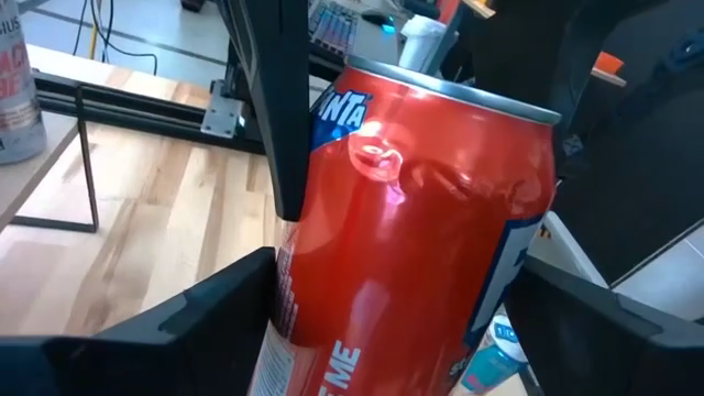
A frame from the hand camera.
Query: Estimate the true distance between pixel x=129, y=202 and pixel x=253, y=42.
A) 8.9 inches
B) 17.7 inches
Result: B
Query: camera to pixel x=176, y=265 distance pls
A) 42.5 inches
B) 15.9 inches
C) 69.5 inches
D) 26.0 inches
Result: B
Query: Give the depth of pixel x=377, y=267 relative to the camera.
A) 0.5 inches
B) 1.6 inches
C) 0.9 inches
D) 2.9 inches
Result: D
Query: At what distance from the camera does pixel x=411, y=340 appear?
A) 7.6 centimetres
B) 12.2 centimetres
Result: A
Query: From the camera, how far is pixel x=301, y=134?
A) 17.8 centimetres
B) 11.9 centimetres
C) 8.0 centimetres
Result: C
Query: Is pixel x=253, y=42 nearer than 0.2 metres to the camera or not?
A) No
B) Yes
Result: B
